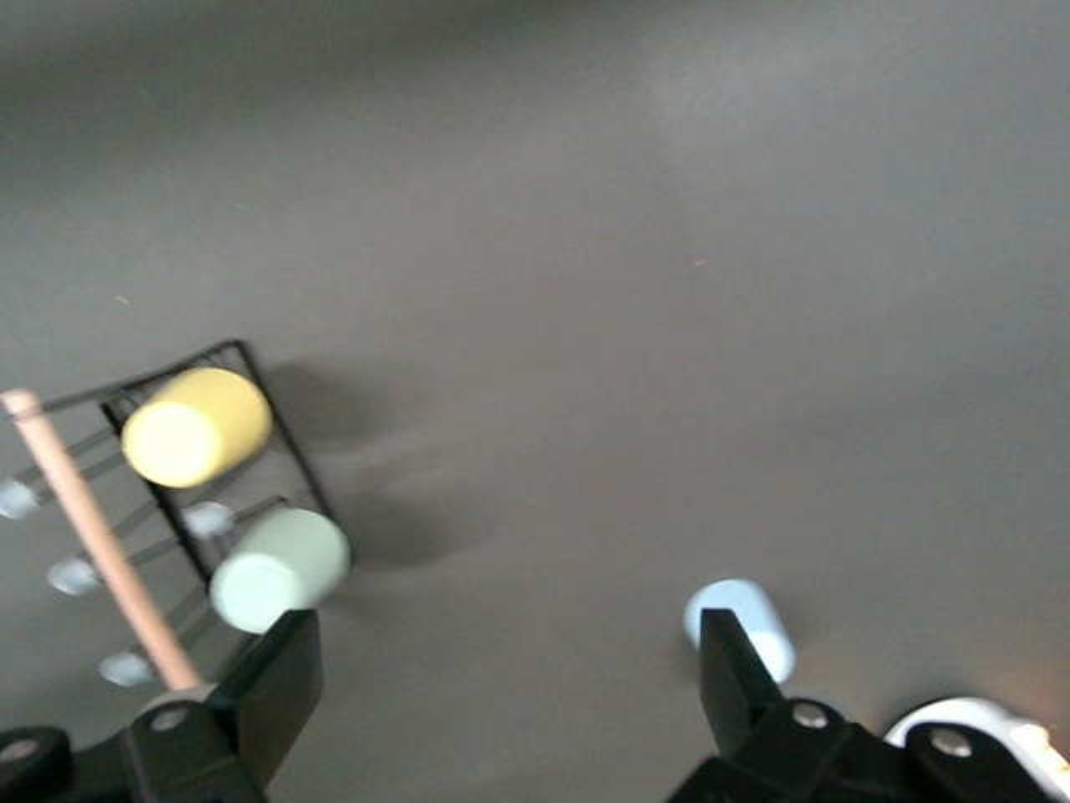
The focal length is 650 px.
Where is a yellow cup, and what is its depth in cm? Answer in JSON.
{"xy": [206, 422], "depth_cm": 42.9}
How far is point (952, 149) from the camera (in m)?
0.555
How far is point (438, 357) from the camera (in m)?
0.566
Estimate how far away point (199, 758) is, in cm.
9.3
